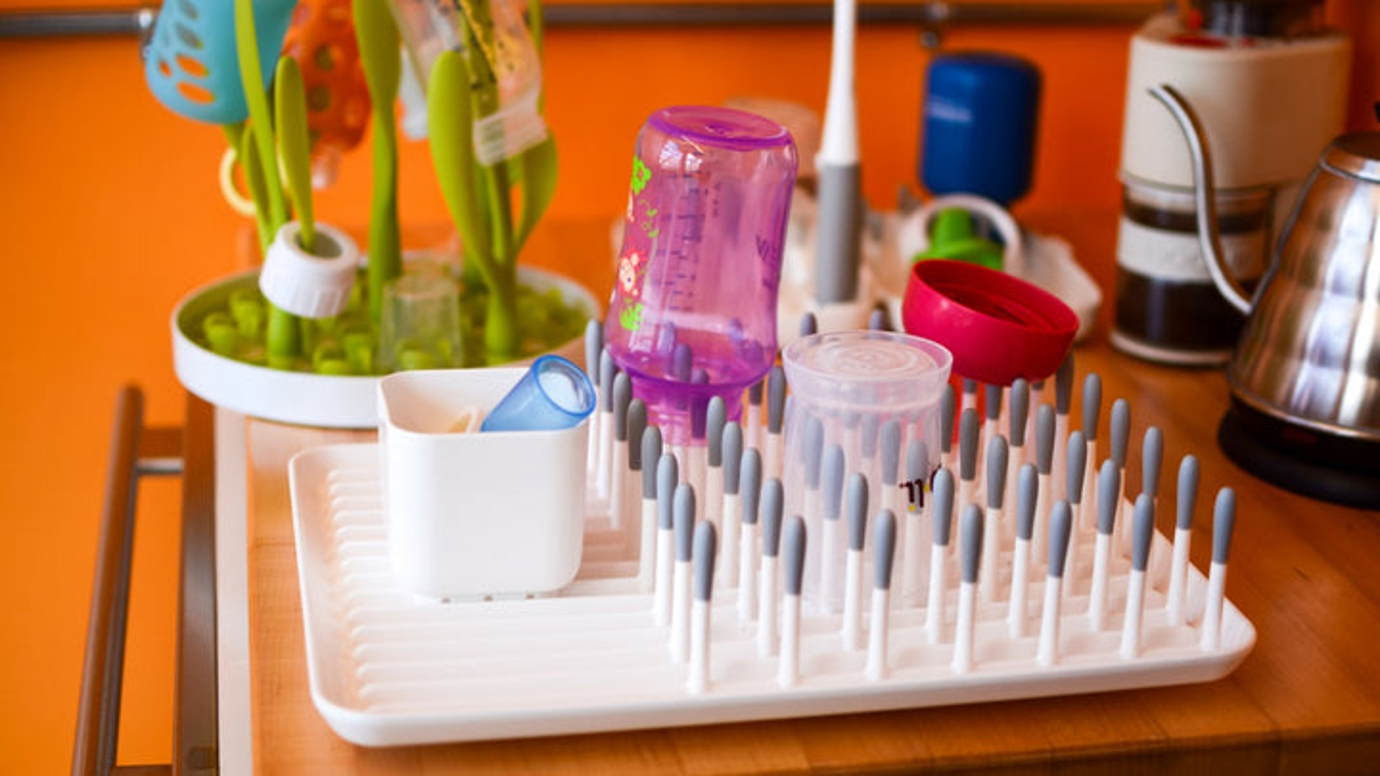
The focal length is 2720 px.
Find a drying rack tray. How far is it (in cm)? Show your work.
Position in the image: (627, 652)
Edge pixels: (305, 621), (1233, 667)
Apparent span = sqrt((1233 - 305)^2 + (667 - 621)^2) = 929 px
Actual span ≈ 33.7 cm
Distance from the camera = focal length * actual span / apparent span = 2720 * 33.7 / 929 = 98.7 cm
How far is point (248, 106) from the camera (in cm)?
121.4
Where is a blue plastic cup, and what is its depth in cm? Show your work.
Position in the image: (980, 125)
Edge pixels: (976, 192), (984, 52)
Apparent span = sqrt((984 - 976)^2 + (192 - 52)^2) = 140 px
Actual span ≈ 7.8 cm
Distance from the camera = focal length * actual span / apparent span = 2720 * 7.8 / 140 = 151.5 cm
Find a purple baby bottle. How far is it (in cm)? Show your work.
Position in the image: (700, 263)
Edge pixels: (673, 443), (723, 110)
Apparent span = sqrt((723 - 673)^2 + (443 - 110)^2) = 337 px
Actual span ≈ 13.8 cm
Distance from the camera = focal length * actual span / apparent span = 2720 * 13.8 / 337 = 111.4 cm
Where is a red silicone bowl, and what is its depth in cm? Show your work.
Position in the image: (988, 320)
Edge pixels: (907, 288), (1066, 351)
Apparent span = sqrt((1066 - 907)^2 + (351 - 288)^2) = 171 px
Actual span ≈ 6.8 cm
Distance from the camera = focal length * actual span / apparent span = 2720 * 6.8 / 171 = 108.2 cm
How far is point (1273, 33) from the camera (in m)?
1.27
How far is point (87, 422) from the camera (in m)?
1.69
